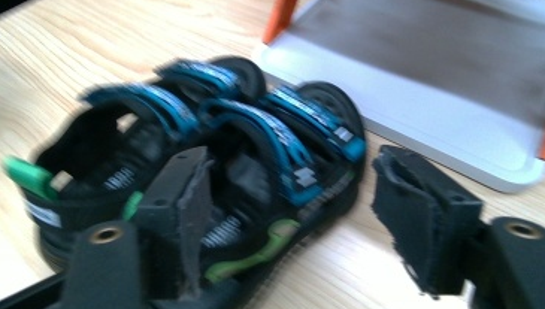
I'd like the distance from the camera to point (x=229, y=257). About 158 millimeters.
I'd like the distance from the camera to point (x=333, y=133). About 188 millimeters.
I'd like the distance from the camera to point (x=75, y=38). About 341 millimeters.
I'd like the distance from the camera to point (x=29, y=121). About 277 millimeters.
I'd like the distance from the camera to point (x=6, y=60). About 324 millimeters.
I'd like the distance from the camera to point (x=323, y=296). About 194 millimeters.
Now find how far point (x=229, y=257) is from point (x=75, y=38). About 318 millimeters.
